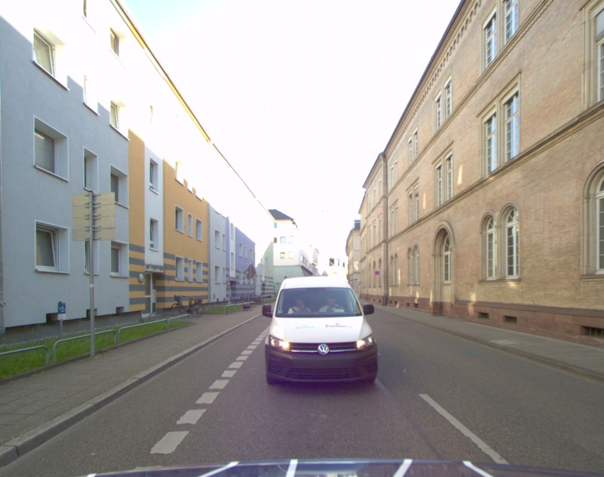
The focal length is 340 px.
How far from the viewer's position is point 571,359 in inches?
296

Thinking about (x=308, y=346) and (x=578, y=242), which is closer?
(x=308, y=346)

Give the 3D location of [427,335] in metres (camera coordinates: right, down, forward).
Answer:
(4.55, 3.55, 11.92)

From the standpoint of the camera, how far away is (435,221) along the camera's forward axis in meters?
19.7

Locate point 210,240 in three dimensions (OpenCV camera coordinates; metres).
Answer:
(-6.58, 0.25, 24.26)

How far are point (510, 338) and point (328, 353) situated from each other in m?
8.58

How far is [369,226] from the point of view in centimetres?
4079

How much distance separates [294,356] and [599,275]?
28.3 ft

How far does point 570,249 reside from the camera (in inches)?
370

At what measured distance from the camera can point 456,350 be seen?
29.7 feet

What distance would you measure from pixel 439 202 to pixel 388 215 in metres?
11.9

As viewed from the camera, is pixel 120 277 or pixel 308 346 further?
pixel 120 277

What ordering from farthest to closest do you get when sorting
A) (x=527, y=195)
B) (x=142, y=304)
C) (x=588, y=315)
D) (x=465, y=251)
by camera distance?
1. (x=465, y=251)
2. (x=142, y=304)
3. (x=527, y=195)
4. (x=588, y=315)

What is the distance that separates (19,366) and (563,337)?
12.6 metres

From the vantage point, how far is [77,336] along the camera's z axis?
997 cm

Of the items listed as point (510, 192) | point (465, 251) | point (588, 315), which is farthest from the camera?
point (465, 251)

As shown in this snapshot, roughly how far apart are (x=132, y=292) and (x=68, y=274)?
141 inches

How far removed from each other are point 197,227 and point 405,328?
1523 cm

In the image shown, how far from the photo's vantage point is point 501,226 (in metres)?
13.0

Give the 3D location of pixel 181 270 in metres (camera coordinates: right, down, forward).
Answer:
(-6.99, 1.90, 19.21)

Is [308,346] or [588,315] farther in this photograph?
[588,315]

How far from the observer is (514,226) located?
1240 centimetres

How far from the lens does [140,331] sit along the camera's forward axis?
11.1 m
